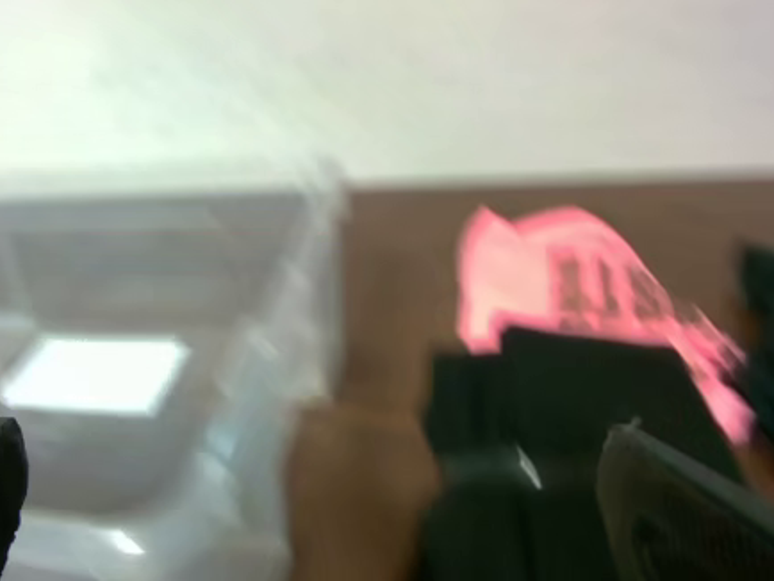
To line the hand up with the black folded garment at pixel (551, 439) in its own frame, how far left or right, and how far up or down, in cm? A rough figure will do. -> 11 to the right, then 12 down
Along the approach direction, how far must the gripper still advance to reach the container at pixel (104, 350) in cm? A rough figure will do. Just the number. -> 31
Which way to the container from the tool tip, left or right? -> left
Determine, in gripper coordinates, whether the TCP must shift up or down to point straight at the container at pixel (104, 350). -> down
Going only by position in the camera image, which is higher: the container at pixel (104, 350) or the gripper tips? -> the container at pixel (104, 350)
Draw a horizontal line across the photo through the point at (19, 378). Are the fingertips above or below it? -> below
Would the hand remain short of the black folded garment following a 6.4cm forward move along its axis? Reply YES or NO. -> YES
